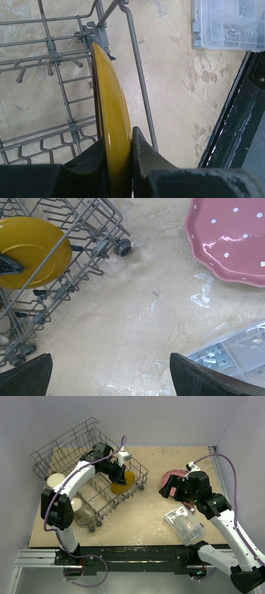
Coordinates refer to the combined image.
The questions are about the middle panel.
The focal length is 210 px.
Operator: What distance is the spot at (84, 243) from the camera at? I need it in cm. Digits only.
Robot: 46.2
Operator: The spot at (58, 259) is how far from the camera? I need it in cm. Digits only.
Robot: 31.0
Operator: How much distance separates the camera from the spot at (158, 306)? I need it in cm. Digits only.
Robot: 38.2
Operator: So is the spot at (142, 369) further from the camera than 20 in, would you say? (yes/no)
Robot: No
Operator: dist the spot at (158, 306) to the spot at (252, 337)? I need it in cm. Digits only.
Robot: 15.0
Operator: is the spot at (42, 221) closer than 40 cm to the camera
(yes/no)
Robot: Yes
